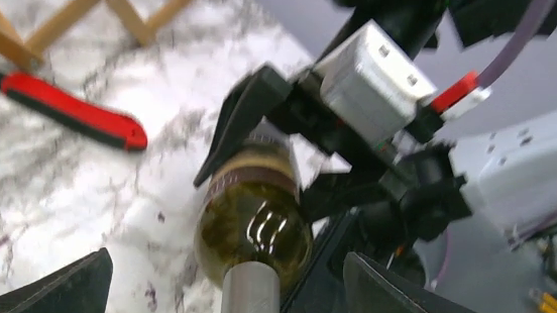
The gap between the jaw tips and the bottle seen at x=253, y=241 is about 65 millimeters.
